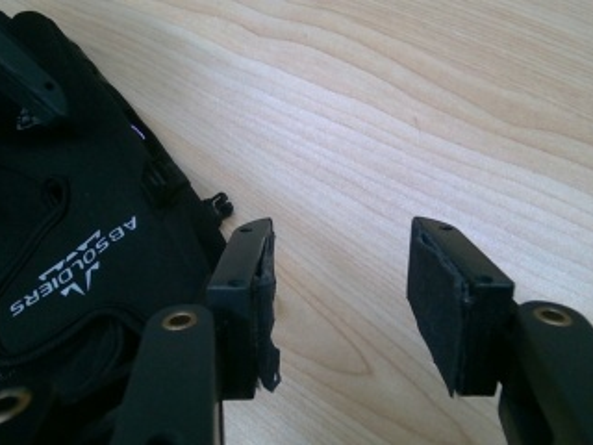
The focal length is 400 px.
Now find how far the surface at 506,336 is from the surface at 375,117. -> 13.3 centimeters
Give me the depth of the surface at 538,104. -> 17.7 centimeters
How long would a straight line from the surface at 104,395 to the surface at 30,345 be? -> 8.7 centimeters
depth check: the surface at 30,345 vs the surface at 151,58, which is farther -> the surface at 151,58
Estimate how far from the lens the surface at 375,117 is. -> 18.5 centimeters
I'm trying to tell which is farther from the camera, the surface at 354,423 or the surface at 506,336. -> the surface at 354,423
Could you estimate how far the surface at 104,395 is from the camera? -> 6.2 centimeters
